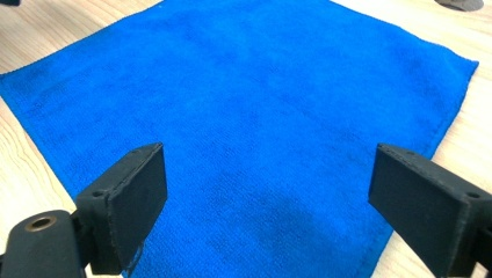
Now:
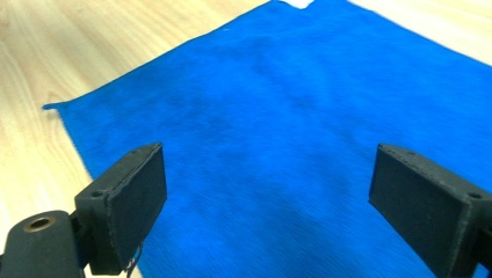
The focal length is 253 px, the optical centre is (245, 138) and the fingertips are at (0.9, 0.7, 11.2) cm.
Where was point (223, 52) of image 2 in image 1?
[155, 25]
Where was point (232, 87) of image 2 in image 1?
[163, 53]
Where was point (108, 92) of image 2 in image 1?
[45, 64]
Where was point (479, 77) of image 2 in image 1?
[387, 35]
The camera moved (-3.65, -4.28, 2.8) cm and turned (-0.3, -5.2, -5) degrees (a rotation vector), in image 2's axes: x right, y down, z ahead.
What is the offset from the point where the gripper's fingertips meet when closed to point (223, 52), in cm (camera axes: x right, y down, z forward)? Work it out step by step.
Same point in image 1: (155, 25)
Lens distortion: small
With the camera's turn undone = (155, 25) rotated by (0.3, 5.2, 5) degrees = (190, 20)
Shift in x = 190 - 223 = -33 px
Pixels from centre = 190 - 245 = -55 px
Depth = (focal length * move right - pixels from centre * move ahead) / shift = (253 * (-3.65) - (-55) * 2.8) / (-33) = (-923.45 - (-154)) / (-33) = -769.45 / (-33) = 23.3 cm
Right of the camera = (x - centre x) * depth / focal length = (223 - 245) * 23.3 / 253 = -2.0 cm
Down from the camera = (y - centre y) * depth / focal length = (52 - 138) * 23.3 / 253 = -7.9 cm
From the fingertips = (right, down, depth) - fingertips = (-2.0, -7.9, 23.3) - (0.9, 0.7, 11.2) = (-2.9, -8.6, 12.1) cm
If I closed now, would that point be between the fingertips? no
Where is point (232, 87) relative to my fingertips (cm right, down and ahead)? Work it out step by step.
Same point in image 1: (163, 53)
Lens distortion: small
With the camera's turn undone = (163, 53) rotated by (0.3, 5.2, 5) degrees = (195, 48)
Shift in y = 48 - 87 = -39 px
Pixels from centre = 48 - 138 = -90 px
Depth = (focal length * move down - pixels from centre * move ahead) / shift = (253 * (-4.28) - (-90) * 2.8) / (-39) = (-1082.84 - (-252)) / (-39) = -830.84 / (-39) = 21.3 cm
Right of the camera = (x - centre x) * depth / focal length = (232 - 245) * 21.3 / 253 = -1.1 cm
Down from the camera = (y - centre y) * depth / focal length = (87 - 138) * 21.3 / 253 = -4.3 cm
From the fingertips = (right, down, depth) - fingertips = (-1.1, -4.3, 21.3) - (0.9, 0.7, 11.2) = (-2.0, -5.0, 10.1) cm
If I closed now, would that point be between the fingertips? no
